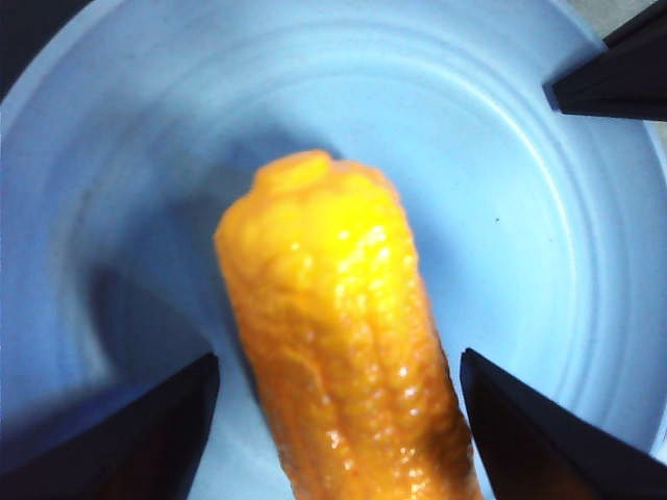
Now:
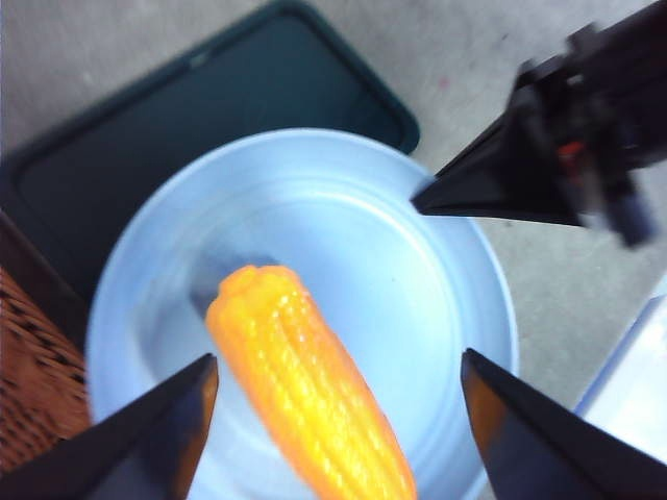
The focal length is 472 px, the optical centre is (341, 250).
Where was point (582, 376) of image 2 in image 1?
out of view
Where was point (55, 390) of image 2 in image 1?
out of view
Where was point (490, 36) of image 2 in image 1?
out of view
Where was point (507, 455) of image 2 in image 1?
on the gripper
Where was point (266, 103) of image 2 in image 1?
out of view
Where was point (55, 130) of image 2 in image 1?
out of view
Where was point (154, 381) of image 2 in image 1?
[100, 351]
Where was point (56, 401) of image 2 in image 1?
out of view
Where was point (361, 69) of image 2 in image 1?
out of view
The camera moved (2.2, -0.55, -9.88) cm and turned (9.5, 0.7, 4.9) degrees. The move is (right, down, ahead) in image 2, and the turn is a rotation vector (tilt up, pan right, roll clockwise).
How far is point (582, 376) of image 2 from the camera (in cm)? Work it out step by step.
Match in image 1: out of view, so can't triangulate
Depth ~ 36.8 cm
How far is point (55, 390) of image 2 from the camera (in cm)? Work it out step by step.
Match in image 1: out of view, so can't triangulate
Depth ~ 23.5 cm
